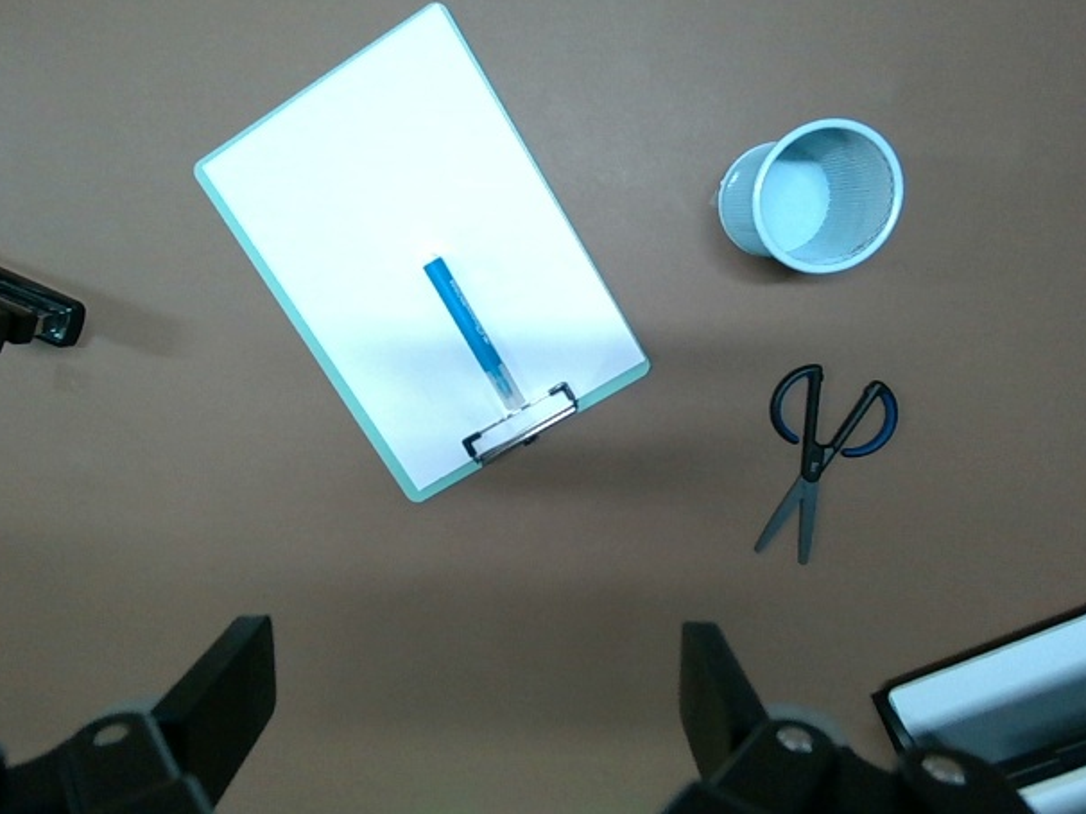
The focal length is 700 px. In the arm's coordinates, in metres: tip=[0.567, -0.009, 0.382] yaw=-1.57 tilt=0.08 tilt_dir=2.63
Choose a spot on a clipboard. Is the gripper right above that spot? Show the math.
Clipboard: at (395, 167)
Where the gripper would land: (529, 373)
Offset right in the picture: about -0.097 m
Offset up in the picture: about 0.156 m
Picture right, in the arm's axes = (cos(yaw), sin(yaw)) = (cos(-1.57), sin(-1.57)) = (0.001, -1.000)
Picture up, in the arm's axes = (-sin(yaw), cos(yaw)) = (1.000, 0.001)
Move = offset right * picture right + offset up * picture up = -0.097 * (0.001, -1.000) + 0.156 * (1.000, 0.001) = (0.156, 0.097) m
New position = tip + move = (0.567, -0.009) + (0.156, 0.097) = (0.723, 0.088) m
Length of the move = sqrt(0.156^2 + 0.097^2) = 0.184 m
Lined up (within 0.02 m)? 0.184 >= 0.02, so no
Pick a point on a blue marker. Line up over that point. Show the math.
Blue marker: at (439, 275)
Where the gripper would land: (529, 373)
Offset right in the picture: about -0.065 m
Offset up in the picture: about 0.077 m
Picture right, in the arm's axes = (cos(yaw), sin(yaw)) = (cos(-1.57), sin(-1.57)) = (0.001, -1.000)
Picture up, in the arm's axes = (-sin(yaw), cos(yaw)) = (1.000, 0.001)
Move = offset right * picture right + offset up * picture up = -0.065 * (0.001, -1.000) + 0.077 * (1.000, 0.001) = (0.077, 0.065) m
New position = tip + move = (0.567, -0.009) + (0.077, 0.065) = (0.644, 0.056) m
Length of the move = sqrt(0.077^2 + 0.065^2) = 0.101 m
Lined up before the move (within 0.02 m)? 0.101 >= 0.02, so no
